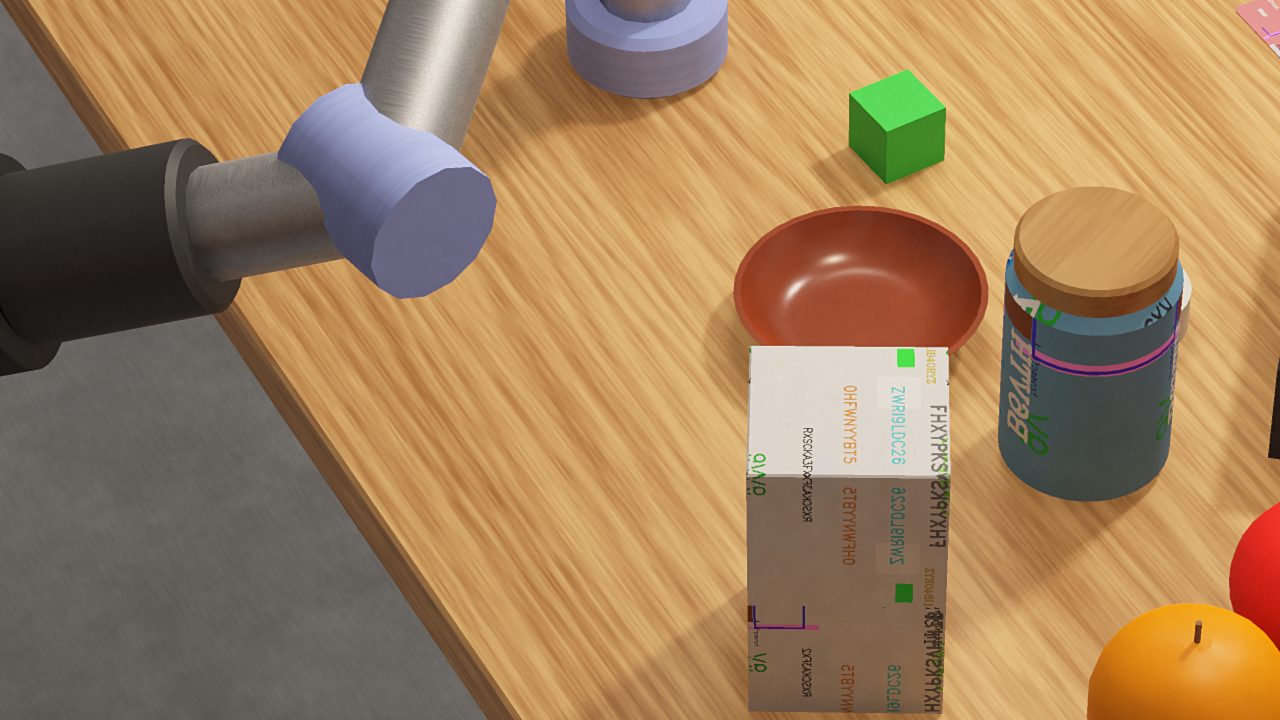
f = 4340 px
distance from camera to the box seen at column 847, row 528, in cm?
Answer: It's about 162 cm away.
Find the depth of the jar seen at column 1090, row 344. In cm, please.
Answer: The camera is 171 cm from the jar seen at column 1090, row 344.
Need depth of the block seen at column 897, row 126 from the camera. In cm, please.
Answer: It's 190 cm away.
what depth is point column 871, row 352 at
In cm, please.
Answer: About 165 cm.
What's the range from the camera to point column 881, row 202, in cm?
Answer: I'd say 191 cm.
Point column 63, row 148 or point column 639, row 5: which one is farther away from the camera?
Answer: Point column 63, row 148 is farther.
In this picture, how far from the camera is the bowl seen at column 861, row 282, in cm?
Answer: I'd say 187 cm.
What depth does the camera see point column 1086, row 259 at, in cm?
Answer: Looks like 170 cm.
